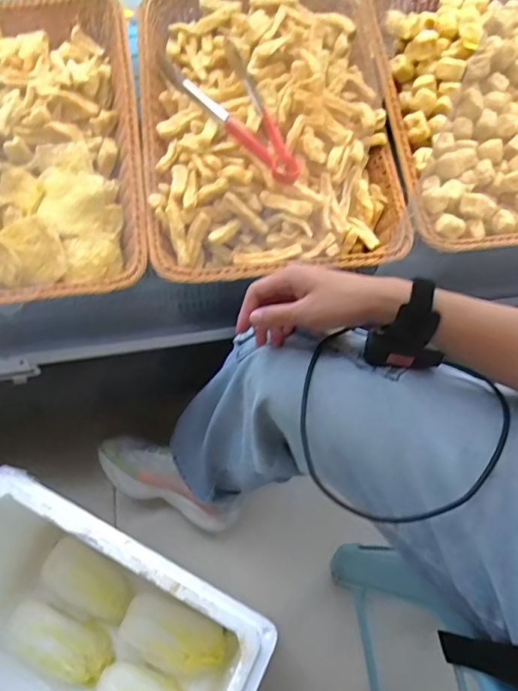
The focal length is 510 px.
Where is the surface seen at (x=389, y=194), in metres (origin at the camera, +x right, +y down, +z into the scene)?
(0.183, -0.213, 0.716)

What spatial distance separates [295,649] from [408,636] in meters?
0.209

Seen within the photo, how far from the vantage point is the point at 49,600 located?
33.26 inches

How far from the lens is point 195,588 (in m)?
0.662

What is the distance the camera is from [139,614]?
813 millimetres

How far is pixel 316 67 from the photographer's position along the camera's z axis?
0.729 metres

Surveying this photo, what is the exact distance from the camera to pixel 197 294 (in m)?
0.784

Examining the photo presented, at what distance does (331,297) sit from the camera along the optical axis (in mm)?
469

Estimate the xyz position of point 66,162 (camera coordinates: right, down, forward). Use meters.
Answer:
(-0.254, -0.241, 0.670)

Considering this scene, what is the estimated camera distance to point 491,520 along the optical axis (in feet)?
1.450

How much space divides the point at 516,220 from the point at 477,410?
39.6 centimetres

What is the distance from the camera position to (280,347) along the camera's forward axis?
20.99 inches

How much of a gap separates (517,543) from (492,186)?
53.2cm

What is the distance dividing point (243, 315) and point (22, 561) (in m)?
0.623

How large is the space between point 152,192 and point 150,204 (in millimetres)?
21

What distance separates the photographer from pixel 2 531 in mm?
823

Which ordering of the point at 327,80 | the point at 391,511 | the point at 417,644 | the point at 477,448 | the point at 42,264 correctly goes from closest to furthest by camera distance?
the point at 477,448, the point at 391,511, the point at 42,264, the point at 327,80, the point at 417,644

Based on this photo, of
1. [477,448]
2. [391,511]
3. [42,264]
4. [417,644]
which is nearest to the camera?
[477,448]

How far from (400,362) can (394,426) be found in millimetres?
64

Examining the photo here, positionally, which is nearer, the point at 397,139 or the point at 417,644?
the point at 397,139

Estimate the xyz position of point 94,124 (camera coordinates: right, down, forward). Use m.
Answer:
(-0.228, -0.308, 0.708)

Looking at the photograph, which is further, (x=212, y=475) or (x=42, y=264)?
(x=212, y=475)
